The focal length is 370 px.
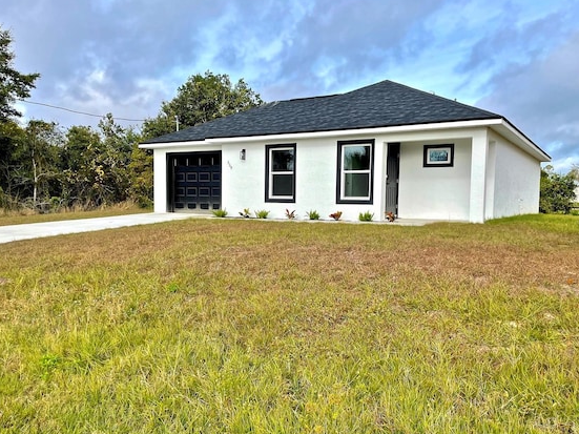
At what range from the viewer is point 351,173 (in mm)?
10152

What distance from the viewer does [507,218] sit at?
10969mm

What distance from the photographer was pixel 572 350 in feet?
7.43

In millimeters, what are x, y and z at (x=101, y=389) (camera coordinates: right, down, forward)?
(-1032, 945, 2008)

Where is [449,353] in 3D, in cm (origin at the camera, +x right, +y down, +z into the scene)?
(97, 83, 227)

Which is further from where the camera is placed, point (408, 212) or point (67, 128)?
point (67, 128)

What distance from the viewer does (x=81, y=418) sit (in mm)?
1753

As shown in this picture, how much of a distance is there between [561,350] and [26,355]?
333 cm

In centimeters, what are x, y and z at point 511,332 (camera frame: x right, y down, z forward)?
(148, 77, 252)

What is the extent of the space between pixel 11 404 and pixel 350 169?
29.9ft

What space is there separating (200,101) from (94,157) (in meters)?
9.20

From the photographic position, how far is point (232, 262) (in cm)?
450

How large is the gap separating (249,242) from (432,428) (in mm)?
4406

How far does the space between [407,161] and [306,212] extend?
3280mm

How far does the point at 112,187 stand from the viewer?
54.4 ft

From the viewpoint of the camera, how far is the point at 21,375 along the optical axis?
214cm

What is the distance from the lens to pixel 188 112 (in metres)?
23.8

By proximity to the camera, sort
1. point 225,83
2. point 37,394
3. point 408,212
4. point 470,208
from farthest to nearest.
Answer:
point 225,83 > point 408,212 > point 470,208 > point 37,394

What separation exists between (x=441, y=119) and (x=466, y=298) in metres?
6.56

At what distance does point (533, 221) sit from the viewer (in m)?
9.77

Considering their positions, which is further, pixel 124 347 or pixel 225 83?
pixel 225 83

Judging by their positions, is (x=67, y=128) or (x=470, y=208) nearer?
(x=470, y=208)

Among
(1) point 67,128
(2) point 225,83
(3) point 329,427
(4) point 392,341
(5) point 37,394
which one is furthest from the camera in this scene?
(2) point 225,83
